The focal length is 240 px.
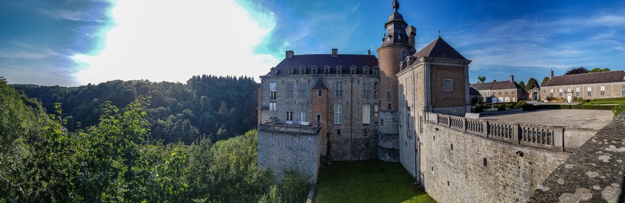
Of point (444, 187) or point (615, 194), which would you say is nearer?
point (615, 194)

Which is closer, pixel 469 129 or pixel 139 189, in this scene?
pixel 139 189

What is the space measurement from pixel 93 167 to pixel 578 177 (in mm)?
13299

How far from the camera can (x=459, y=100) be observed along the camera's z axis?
61.1 feet

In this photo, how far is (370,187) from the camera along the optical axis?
1969 cm

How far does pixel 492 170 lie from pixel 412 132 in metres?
10.5

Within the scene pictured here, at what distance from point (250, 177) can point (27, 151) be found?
1430cm

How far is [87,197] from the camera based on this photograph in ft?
26.6

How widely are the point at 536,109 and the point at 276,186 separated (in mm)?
27782

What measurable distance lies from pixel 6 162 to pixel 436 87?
74.5 ft

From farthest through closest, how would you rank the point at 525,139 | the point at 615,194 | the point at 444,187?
the point at 444,187 > the point at 525,139 > the point at 615,194

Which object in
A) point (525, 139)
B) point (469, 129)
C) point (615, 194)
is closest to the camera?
point (615, 194)

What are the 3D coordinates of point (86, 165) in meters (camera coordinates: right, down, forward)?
(-8.32, 2.35, 8.74)

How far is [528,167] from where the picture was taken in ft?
27.7

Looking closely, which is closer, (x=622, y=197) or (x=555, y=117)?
(x=622, y=197)

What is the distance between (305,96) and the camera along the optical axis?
28484mm

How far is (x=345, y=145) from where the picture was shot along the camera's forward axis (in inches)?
1093

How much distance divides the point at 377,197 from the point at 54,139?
17.9 m

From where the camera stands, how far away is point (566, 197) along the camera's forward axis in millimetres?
2328

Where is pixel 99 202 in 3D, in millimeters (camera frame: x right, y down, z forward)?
(-7402, 3484, 8227)

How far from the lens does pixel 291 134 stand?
74.1 ft

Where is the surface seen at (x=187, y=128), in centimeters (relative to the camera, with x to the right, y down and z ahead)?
(-3289, 700, 6247)

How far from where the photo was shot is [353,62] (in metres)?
30.0
